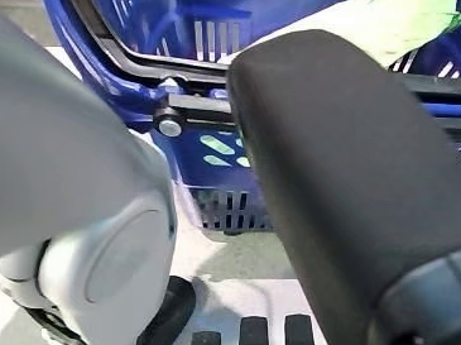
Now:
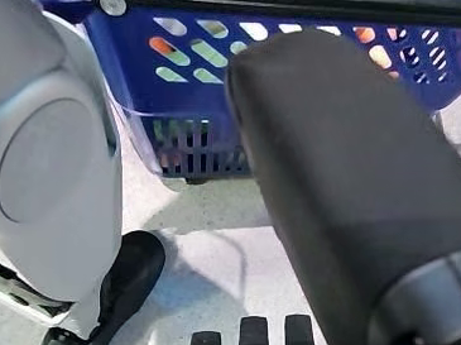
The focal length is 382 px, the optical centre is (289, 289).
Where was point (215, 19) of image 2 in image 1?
hidden
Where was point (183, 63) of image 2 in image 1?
[228, 153]
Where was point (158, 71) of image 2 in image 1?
[206, 158]
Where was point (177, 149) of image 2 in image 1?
[217, 210]
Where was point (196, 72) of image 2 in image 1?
[239, 160]
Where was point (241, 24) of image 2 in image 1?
hidden
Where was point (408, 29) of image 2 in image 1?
hidden
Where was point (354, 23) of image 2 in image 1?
hidden
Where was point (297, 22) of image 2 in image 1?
hidden
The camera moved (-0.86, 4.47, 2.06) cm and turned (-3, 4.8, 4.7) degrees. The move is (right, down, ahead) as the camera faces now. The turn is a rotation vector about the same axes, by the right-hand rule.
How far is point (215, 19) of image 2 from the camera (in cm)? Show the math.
Match in image 1: hidden, so can't triangulate
Depth ≈ 24.0 cm
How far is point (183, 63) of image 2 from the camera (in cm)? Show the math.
Match in image 1: (228, 153)
Lens distortion: small
With the camera's turn undone = (228, 153) rotated by (3, -4.8, -4.7) degrees = (181, 134)
Parallax in y = 134 - 63 = 71 px
Pixels from centre = 134 - 289 = -155 px
Depth = (focal length * move down - pixels from centre * move ahead) / parallax = (382 * 4.47 - (-155) * 2.06) / 71 = (1707.54 - (-319.3)) / 71 = 2026.84 / 71 = 28.5 cm
